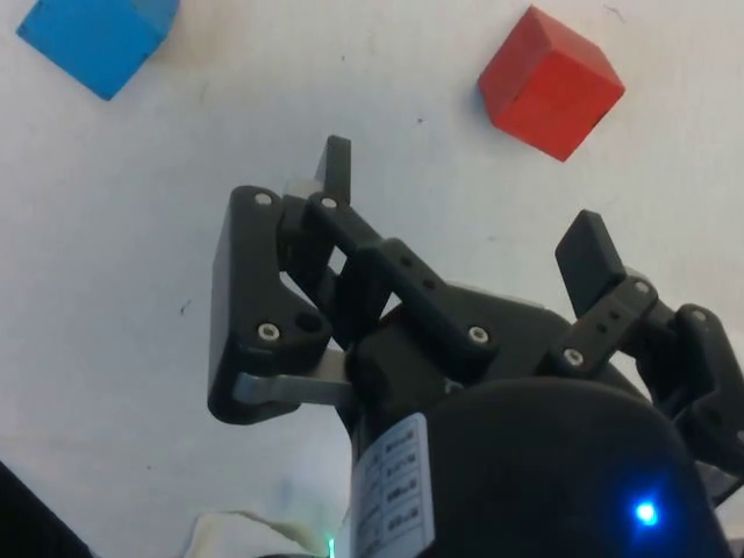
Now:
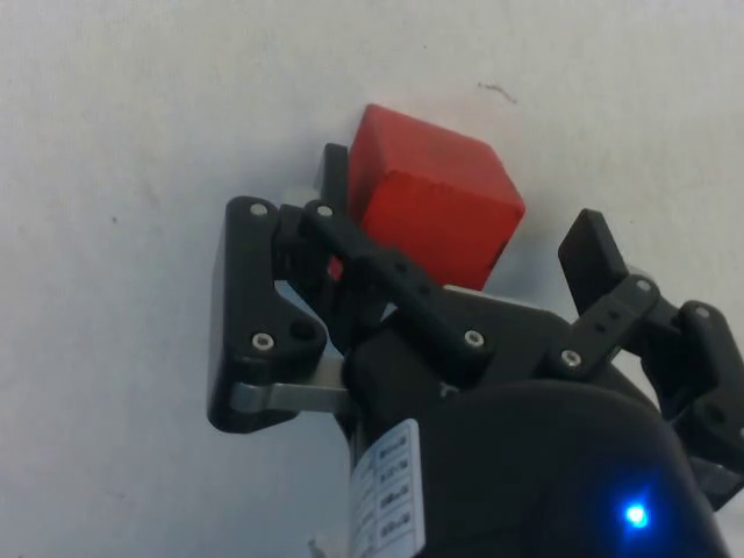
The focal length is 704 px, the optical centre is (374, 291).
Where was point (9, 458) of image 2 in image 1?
[214, 220]
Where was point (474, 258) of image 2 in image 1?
[585, 118]
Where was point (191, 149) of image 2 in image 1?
[408, 17]
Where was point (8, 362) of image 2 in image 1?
[240, 147]
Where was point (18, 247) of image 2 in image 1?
[276, 65]
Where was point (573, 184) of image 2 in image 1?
[646, 86]
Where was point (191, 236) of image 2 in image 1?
[388, 78]
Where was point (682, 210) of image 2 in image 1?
[712, 119]
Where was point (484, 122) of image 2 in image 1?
[600, 32]
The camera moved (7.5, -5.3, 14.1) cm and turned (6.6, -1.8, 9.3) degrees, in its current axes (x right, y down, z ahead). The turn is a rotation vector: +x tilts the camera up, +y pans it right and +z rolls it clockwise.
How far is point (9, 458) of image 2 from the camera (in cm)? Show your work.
Same point in image 1: (214, 220)
Lens distortion: small
Without the rotation = (214, 220) rotated by (-6.6, 1.8, -9.3) degrees = (235, 326)
Disparity in x = 235 − 9 = 226 px
Pixels from centre = 235 − 374 = -139 px
Depth = (focal length × move right − pixels from centre × move ahead) ÷ disparity = (704 × 7.5 − (-139) × 14.1) ÷ 226 = (5280 − (-1959.9)) ÷ 226 = 7239.9 ÷ 226 = 32.0 cm
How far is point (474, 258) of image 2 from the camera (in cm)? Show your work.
Same point in image 1: (585, 118)
Lens distortion: small
Without the rotation = (585, 118) rotated by (-6.6, 1.8, -9.3) degrees = (580, 168)
Disparity in x = 580 − 474 = 106 px
Pixels from centre = 580 − 374 = 206 px
Depth = (focal length × move right − pixels from centre × move ahead) ÷ disparity = (704 × 7.5 − 206 × 14.1) ÷ 106 = (5280 − 2904.6) ÷ 106 = 2375.4 ÷ 106 = 22.4 cm
